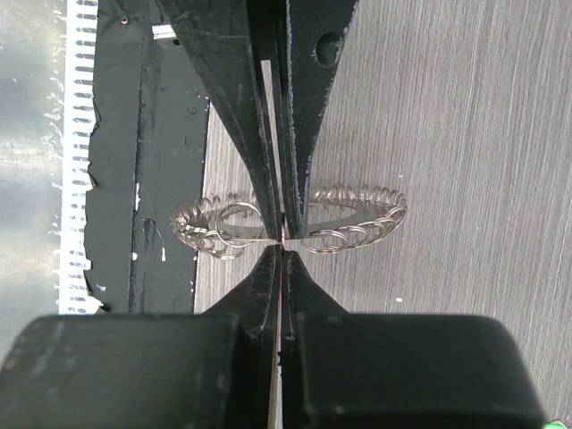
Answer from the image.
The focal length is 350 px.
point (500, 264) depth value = 32 cm
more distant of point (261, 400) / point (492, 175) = Point (492, 175)
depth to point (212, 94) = 10 cm
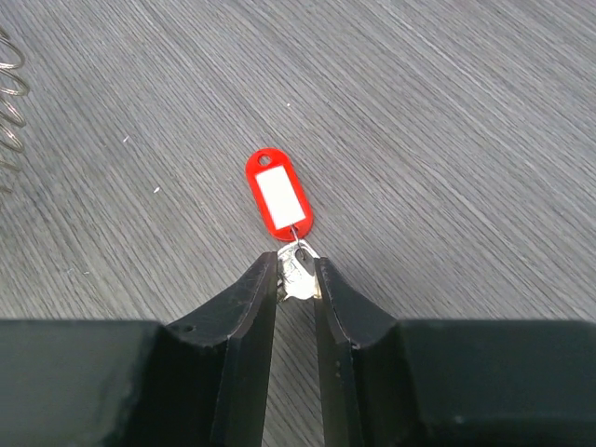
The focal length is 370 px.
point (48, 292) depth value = 16 cm
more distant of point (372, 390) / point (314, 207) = Point (314, 207)
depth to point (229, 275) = 16 cm
